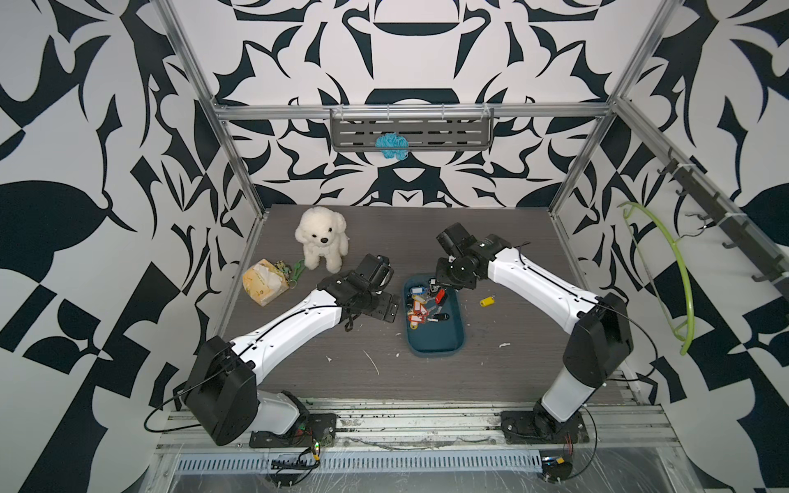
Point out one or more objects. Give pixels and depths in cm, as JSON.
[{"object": "white cable duct", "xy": [487, 460], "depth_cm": 72.1}]
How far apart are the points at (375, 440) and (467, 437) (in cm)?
21.9
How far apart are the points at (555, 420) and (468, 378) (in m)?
0.235
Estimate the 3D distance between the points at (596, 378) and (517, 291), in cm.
17.0
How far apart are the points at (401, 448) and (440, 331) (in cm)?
30.5
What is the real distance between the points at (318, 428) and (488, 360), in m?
0.473
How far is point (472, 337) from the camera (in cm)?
90.5
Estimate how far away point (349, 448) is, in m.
0.727
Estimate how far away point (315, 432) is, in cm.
74.3
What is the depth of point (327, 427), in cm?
74.7
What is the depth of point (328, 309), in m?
0.542
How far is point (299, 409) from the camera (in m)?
0.639
